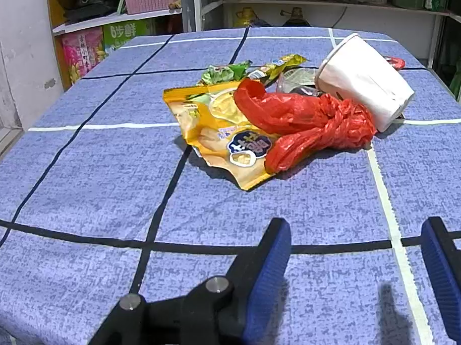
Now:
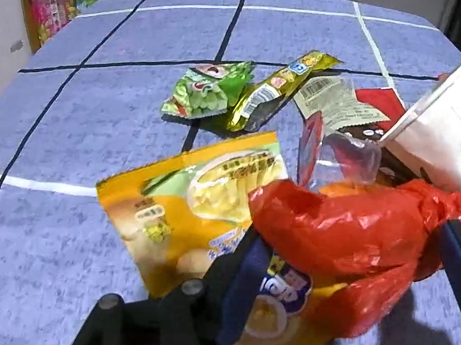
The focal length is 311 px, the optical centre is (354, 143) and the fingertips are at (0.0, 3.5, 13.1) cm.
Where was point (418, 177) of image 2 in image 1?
[332, 94]
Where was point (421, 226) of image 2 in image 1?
[317, 107]
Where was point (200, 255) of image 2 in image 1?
[213, 132]
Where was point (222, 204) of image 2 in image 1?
[227, 112]
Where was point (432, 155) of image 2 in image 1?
[339, 82]
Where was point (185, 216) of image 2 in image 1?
[207, 114]
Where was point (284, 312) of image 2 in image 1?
[254, 156]
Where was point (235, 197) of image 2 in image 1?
[234, 109]
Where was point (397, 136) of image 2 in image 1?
[319, 75]
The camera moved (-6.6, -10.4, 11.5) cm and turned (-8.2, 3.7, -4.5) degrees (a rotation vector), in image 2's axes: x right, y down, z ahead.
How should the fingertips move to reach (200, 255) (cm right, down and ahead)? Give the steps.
Match in image 1: (213, 132)
Lens distortion: too large to triangulate
Estimated depth ~ 11.9 cm
Right of the camera ~ -6.8 cm
Down from the camera ~ 5.0 cm
Offset = (right, down, depth) - fingertips = (-6.8, 5.0, 11.9) - (0.0, 3.5, 13.1) = (-6.8, 1.5, -1.2) cm
Between the fingers? no
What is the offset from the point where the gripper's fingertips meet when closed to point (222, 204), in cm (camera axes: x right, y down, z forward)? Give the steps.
Match in image 1: (227, 112)
Lens distortion: large, but it has little effect on this depth
Corrected for the turn = (227, 112) rotated by (8.2, -3.7, 4.5) degrees = (204, 53)
Disparity in y = 53 - 204 = -151 px
Pixels from centre = 53 - 143 = -90 px
Depth = (focal length * move down - pixels from centre * move ahead) / disparity = (311 * (-10.4) - (-90) * 11.5) / (-151) = (-3234.4 - (-1035)) / (-151) = -2199.4 / (-151) = 14.6 cm
Right of the camera ~ -6.6 cm
Down from the camera ~ 3.1 cm
Offset = (right, down, depth) - fingertips = (-6.6, 3.1, 14.6) - (0.0, 3.5, 13.1) = (-6.6, -0.4, 1.5) cm
Between the fingers? no
